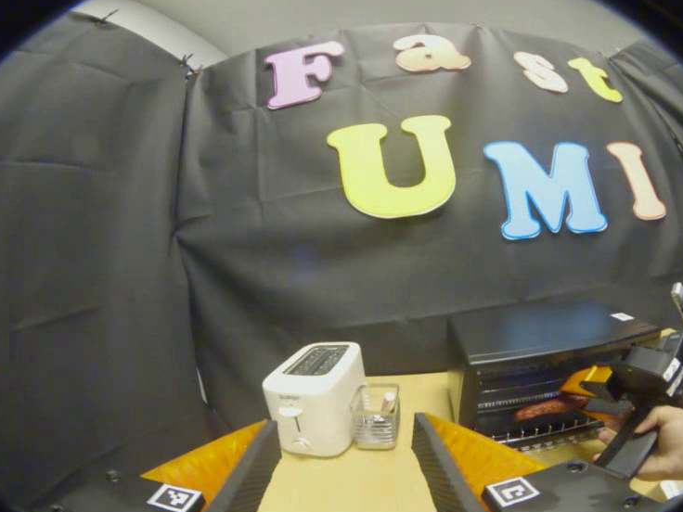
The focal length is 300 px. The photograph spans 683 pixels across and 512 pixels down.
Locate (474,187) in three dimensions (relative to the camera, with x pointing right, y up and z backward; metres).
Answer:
(0.361, 0.219, -0.736)

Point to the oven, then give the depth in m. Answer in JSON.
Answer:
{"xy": [531, 355], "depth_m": 0.324}

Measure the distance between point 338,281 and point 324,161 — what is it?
38.9cm

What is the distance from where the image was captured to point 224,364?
0.80 meters

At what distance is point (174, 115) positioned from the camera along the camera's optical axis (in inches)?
32.27

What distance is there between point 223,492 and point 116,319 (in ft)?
2.22

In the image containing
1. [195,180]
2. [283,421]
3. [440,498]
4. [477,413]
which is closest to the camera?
[440,498]

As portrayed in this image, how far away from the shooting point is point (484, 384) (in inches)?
13.77

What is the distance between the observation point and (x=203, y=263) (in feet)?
2.63

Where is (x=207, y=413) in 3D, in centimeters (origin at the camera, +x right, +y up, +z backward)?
(-41.2, -53.3, -71.6)

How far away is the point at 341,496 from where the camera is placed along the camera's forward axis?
0.30 m

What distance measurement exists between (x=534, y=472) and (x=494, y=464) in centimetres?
1.9

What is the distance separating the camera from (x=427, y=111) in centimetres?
77.4

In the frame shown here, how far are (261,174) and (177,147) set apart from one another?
13.09 inches

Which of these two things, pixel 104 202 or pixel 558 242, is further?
pixel 558 242

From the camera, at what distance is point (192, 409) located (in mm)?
653

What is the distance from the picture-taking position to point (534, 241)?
69.3 cm

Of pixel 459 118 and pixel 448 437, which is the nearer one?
pixel 448 437
